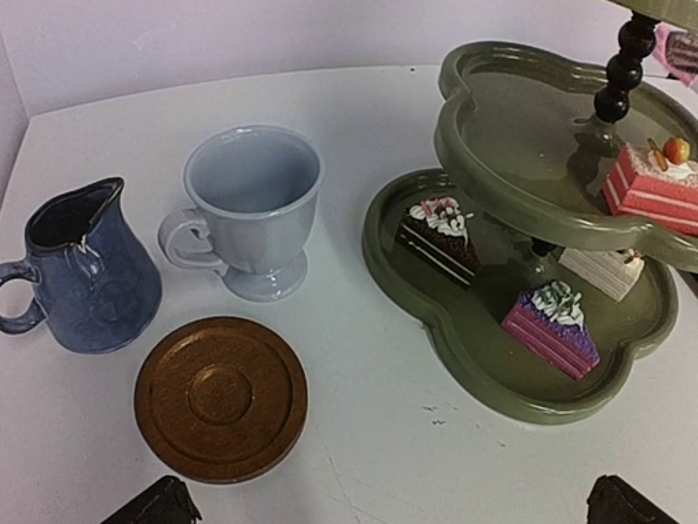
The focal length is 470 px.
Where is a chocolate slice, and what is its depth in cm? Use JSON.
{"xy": [437, 234], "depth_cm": 34.3}
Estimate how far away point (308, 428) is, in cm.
27.0
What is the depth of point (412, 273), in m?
0.351
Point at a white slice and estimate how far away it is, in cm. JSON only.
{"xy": [602, 273], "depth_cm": 35.4}
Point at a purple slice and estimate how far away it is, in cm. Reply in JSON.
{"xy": [557, 328], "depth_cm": 29.9}
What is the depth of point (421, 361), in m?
0.312
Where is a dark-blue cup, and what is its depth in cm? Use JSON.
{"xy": [76, 278], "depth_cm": 23.6}
